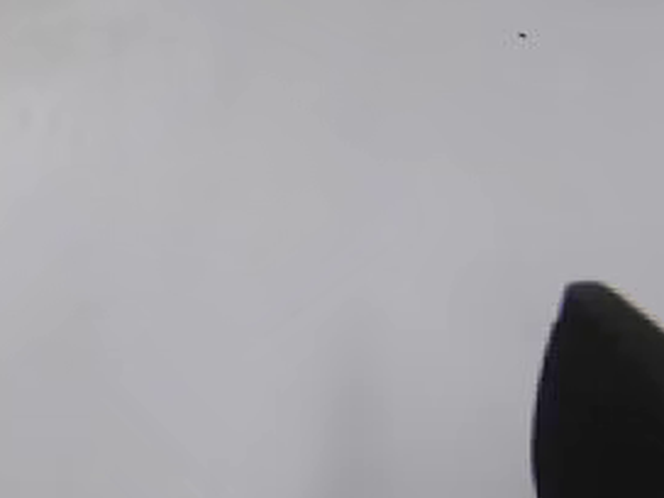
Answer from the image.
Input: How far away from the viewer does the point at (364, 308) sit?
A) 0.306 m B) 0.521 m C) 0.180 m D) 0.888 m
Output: A
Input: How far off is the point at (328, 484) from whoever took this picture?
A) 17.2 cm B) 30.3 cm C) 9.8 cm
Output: B
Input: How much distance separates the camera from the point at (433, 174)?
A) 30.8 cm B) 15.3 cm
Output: A
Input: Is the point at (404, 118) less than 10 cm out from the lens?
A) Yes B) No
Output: B
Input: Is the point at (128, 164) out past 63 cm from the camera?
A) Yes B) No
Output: B
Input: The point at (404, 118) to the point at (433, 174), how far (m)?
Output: 0.016 m
